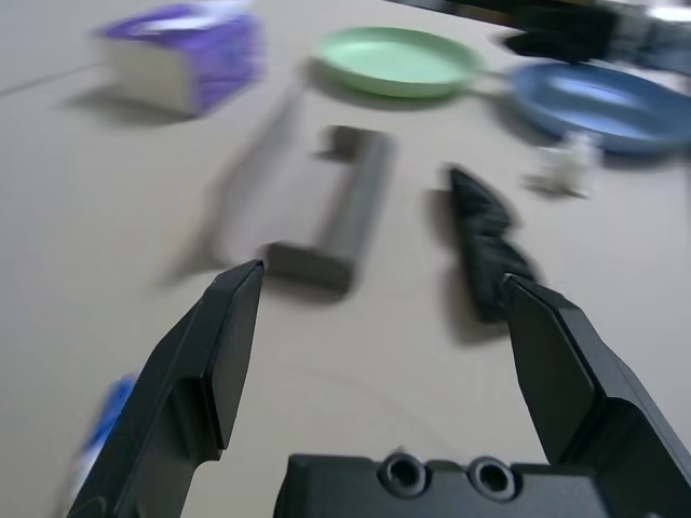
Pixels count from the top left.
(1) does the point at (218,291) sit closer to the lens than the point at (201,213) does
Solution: yes
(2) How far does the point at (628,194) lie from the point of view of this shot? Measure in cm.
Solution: 34.9 centimetres
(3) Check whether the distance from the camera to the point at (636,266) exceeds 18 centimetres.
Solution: yes
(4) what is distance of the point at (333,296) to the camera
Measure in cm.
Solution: 24.8 centimetres
